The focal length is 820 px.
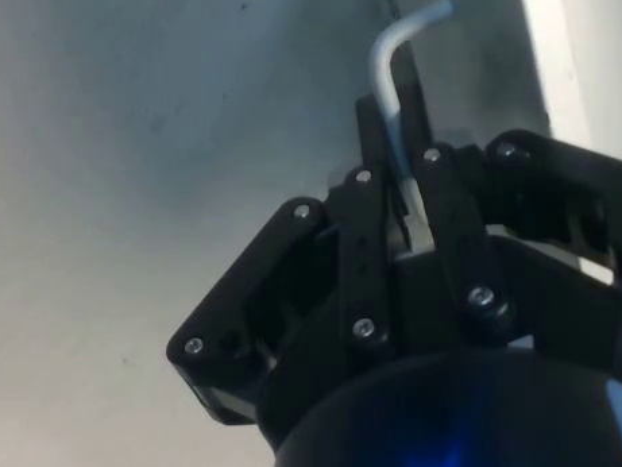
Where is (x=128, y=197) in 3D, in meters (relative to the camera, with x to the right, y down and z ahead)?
(-0.112, -0.022, 0.500)

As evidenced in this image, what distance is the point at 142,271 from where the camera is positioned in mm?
518

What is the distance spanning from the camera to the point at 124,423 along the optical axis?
545 mm

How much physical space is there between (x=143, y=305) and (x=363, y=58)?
8.40 inches

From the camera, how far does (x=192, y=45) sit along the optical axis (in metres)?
0.489

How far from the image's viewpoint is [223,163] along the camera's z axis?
51.9cm

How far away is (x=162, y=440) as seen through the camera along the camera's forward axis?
1.839 ft

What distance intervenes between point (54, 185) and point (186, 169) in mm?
80

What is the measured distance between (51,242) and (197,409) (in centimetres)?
15.8

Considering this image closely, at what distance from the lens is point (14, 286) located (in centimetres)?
48.9

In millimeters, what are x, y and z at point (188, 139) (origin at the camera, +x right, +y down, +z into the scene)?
(-76, -58, 505)

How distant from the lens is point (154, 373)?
1.780ft

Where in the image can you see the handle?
(383, 64)

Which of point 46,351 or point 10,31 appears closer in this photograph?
point 10,31

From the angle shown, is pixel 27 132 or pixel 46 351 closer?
pixel 27 132

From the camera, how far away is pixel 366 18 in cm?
52.7

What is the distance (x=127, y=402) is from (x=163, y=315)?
0.065 m
